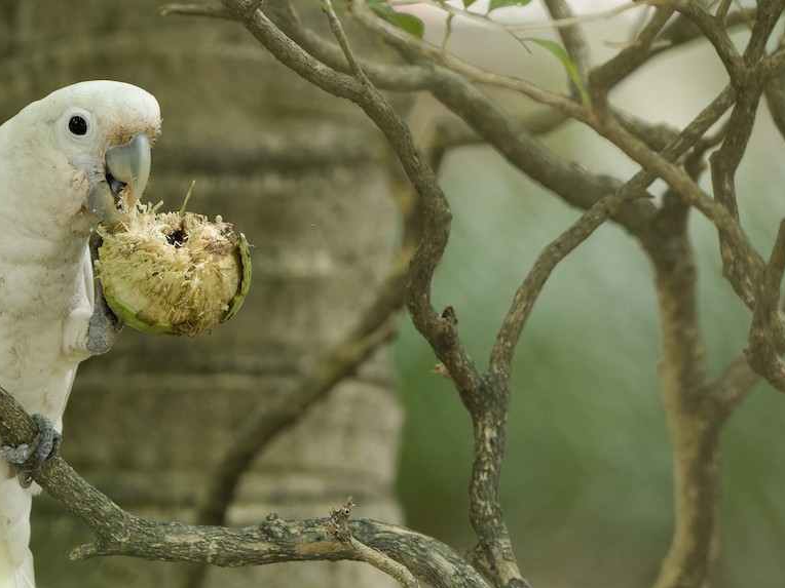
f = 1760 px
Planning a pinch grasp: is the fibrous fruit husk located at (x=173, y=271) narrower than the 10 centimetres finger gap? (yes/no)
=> yes
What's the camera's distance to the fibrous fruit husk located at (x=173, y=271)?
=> 75.2 centimetres
